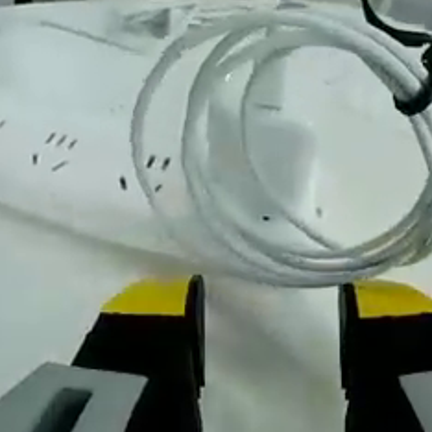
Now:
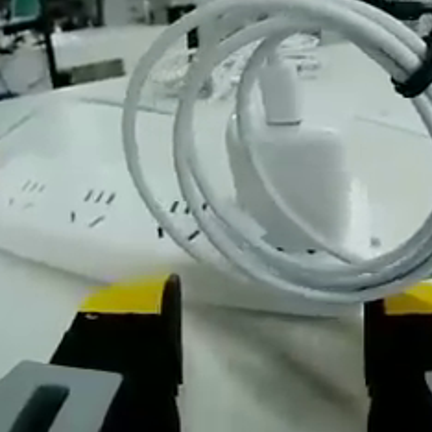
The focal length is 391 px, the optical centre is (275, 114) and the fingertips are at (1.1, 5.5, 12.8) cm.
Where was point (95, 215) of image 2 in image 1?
[57, 159]
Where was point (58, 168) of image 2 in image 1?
[19, 102]
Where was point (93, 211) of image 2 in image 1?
[56, 155]
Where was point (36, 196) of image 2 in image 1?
out of view
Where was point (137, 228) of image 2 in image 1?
[100, 176]
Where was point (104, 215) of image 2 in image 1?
[67, 160]
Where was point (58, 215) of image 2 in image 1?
[19, 155]
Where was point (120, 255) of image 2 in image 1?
[83, 203]
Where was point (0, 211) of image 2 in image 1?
out of view
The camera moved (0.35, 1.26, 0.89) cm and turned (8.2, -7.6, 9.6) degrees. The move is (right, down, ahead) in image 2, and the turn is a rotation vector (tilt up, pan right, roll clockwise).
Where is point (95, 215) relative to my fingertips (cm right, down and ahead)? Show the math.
Match in image 1: (57, 159)
Lens distortion: too large to triangulate
Estimated depth: about 15.5 cm
Right of the camera: about -7.9 cm
Down from the camera: about 4.5 cm
Offset = (right, down, depth) - fingertips = (-7.9, 4.5, 15.5) - (1.1, 5.5, 12.8) = (-9.0, -1.0, 2.7) cm
Between the fingers? no
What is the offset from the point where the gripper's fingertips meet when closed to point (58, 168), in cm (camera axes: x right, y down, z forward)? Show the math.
Match in image 1: (19, 102)
Lens distortion: too large to triangulate
Estimated depth: about 19.1 cm
Right of the camera: about -12.0 cm
Down from the camera: about 3.0 cm
Offset = (right, down, depth) - fingertips = (-12.0, 3.0, 19.1) - (1.1, 5.5, 12.8) = (-13.1, -2.5, 6.3) cm
Between the fingers? no
